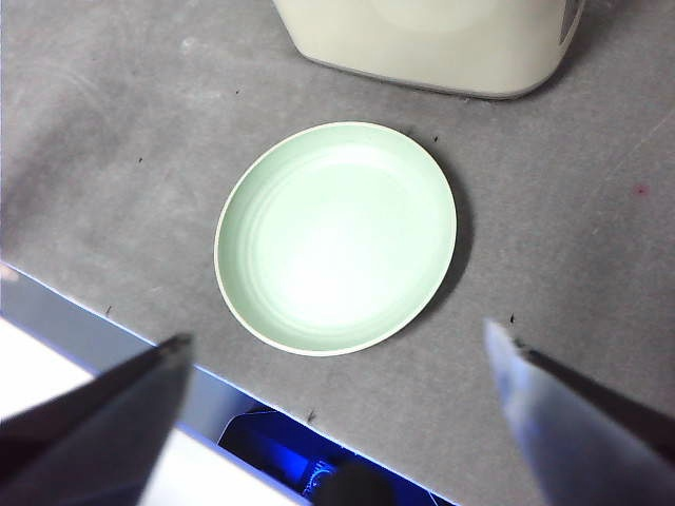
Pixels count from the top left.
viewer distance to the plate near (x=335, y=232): 0.39 m.
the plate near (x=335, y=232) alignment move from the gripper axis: Left: 0.01 m, down: 0.06 m.
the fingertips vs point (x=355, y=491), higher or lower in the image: Higher.
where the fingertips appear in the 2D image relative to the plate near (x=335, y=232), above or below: Below.
